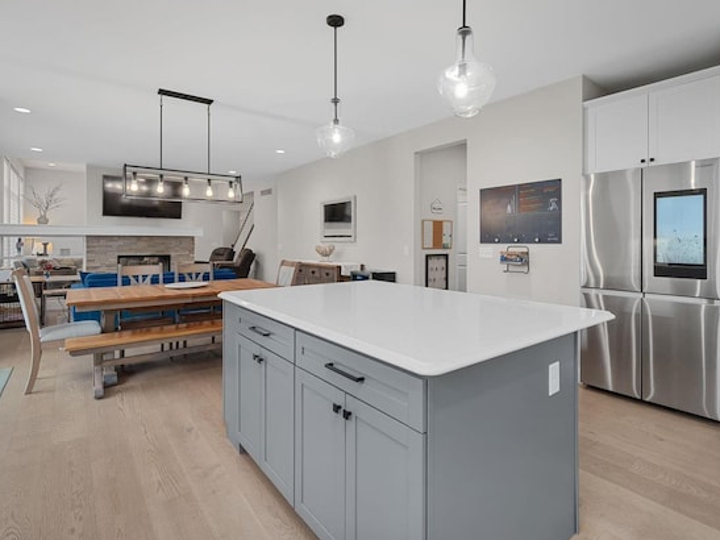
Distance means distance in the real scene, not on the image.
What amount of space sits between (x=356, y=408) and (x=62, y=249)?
9.24m

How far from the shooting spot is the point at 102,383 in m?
3.30

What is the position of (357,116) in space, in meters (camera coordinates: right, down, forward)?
(-0.02, -1.71, 4.65)

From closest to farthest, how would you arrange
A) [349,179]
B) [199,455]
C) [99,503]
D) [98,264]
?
1. [99,503]
2. [199,455]
3. [349,179]
4. [98,264]

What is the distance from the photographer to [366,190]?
5.94 m

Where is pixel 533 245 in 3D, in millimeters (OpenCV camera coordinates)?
(1609, -225, 3780)

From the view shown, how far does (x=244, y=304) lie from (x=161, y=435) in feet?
3.92

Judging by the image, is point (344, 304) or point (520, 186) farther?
point (520, 186)

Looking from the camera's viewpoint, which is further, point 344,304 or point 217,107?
point 217,107

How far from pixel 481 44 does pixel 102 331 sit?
12.9ft

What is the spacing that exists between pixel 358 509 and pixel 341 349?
0.50m

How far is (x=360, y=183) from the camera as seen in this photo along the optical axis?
239 inches

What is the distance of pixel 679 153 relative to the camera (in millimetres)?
2856

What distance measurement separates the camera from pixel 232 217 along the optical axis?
460 inches

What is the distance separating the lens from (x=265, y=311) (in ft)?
6.06

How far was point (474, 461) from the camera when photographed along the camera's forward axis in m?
1.22

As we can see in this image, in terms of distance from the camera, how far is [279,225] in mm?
8341

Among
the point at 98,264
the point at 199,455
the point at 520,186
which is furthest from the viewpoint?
the point at 98,264

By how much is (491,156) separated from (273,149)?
136 inches

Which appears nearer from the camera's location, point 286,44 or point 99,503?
point 99,503

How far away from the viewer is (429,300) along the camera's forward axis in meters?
2.08

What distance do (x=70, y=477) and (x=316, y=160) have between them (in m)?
5.70

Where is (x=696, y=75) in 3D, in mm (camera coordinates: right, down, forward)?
(2323, -1339, 2765)
